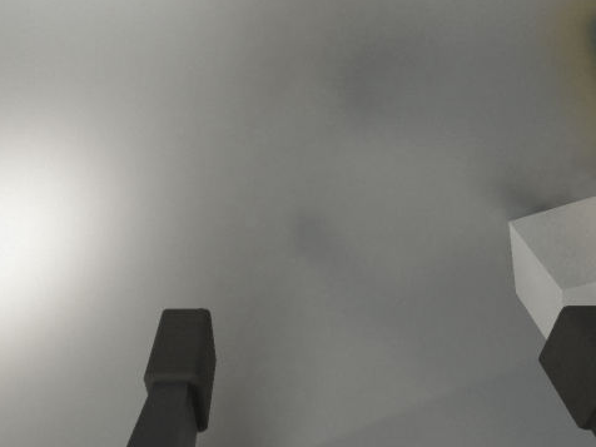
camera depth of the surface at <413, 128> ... 146 mm.
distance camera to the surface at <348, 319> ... 191 mm.
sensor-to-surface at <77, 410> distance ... 216 mm.
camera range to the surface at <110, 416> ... 220 mm.
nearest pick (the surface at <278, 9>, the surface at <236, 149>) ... The surface at <278, 9>.
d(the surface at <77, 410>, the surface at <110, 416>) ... 16 mm.
